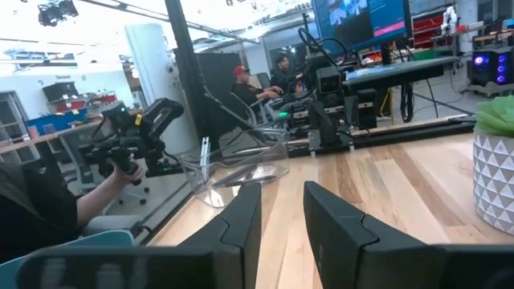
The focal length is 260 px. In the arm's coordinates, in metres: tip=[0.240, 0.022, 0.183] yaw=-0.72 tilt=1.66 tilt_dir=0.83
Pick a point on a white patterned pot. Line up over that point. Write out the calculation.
White patterned pot: at (493, 147)
Spot straight below the gripper: below the picture
Offset right in the picture ≈ 0.263 m
Offset up in the picture ≈ 0.200 m
Picture right, in the arm's axes = (cos(yaw), sin(yaw)) = (cos(-0.72), sin(-0.72)) = (0.752, -0.659)
Picture up, in the arm's axes = (-sin(yaw), cos(yaw)) = (0.659, 0.752)
Move = offset right × picture right + offset up × picture up = 0.263 × (0.752, -0.659) + 0.200 × (0.659, 0.752) = (0.330, -0.023) m
Goal = tip + move = (0.240, 0.022) + (0.330, -0.023) = (0.570, -0.001) m
Length of the move = √(0.330² + (-0.023)²) = 0.331 m
Lined up before moving (within 0.02 m)? 0.331 ≥ 0.02, so no
